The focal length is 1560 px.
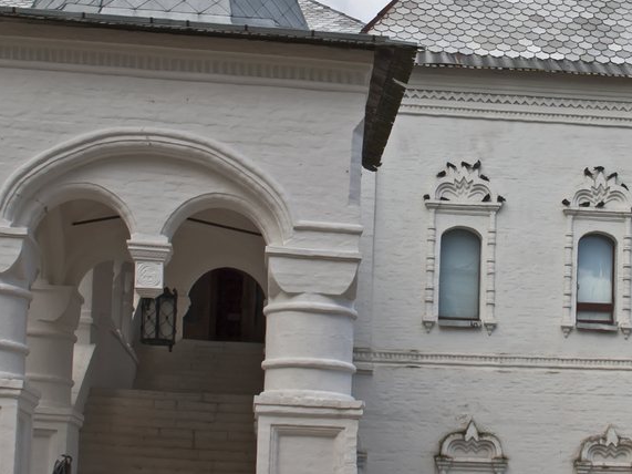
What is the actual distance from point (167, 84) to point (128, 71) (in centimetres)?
28

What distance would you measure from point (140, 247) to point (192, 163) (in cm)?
70

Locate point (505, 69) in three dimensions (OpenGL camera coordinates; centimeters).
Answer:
(228, 202, -1862)

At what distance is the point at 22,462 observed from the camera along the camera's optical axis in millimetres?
10697

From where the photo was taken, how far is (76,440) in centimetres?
1416

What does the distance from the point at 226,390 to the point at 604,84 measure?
5.86 metres

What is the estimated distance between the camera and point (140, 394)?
16.2 meters

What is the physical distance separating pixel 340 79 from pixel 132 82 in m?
1.45

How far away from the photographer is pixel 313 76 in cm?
1105

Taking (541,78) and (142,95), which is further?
(541,78)

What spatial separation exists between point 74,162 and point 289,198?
149cm

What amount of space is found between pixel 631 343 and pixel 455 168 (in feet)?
9.73

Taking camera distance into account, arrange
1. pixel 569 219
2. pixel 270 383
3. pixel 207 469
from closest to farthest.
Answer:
pixel 270 383
pixel 207 469
pixel 569 219

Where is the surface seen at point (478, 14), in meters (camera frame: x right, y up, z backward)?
(2.05, 2.81, -19.54)

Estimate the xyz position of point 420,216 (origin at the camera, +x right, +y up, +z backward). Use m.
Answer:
(1.25, 0.25, -18.70)

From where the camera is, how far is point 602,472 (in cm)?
1825

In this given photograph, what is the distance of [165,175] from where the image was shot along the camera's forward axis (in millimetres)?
10992

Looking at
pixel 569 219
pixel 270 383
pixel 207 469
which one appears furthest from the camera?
pixel 569 219

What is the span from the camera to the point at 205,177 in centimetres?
1102

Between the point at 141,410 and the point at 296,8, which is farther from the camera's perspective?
the point at 141,410

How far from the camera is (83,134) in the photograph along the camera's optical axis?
10882 millimetres

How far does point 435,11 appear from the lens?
19.6 meters

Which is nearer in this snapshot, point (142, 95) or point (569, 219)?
point (142, 95)
